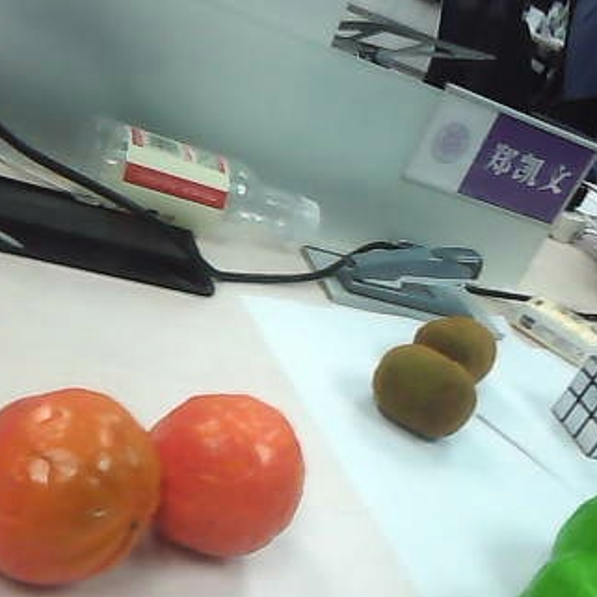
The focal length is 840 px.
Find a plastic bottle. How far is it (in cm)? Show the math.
Pixel: (201, 190)
Opposite edges: (87, 148), (313, 233)
Apparent size = √((313 − 87)² + (233 − 148)²) = 241 px
Actual size ≈ 20.1 cm
Depth = focal length × actual size / apparent size = 840 × 20.1 / 241 = 70.1 cm
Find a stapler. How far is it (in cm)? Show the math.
Pixel: (413, 279)
Opposite edges: (409, 315), (423, 246)
Apparent size = √((423 − 409)² + (315 − 246)²) = 70 px
Actual size ≈ 6.1 cm
Depth = focal length × actual size / apparent size = 840 × 6.1 / 70 = 73.2 cm
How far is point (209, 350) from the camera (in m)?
0.552
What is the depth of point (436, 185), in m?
0.776
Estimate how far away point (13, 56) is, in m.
0.622
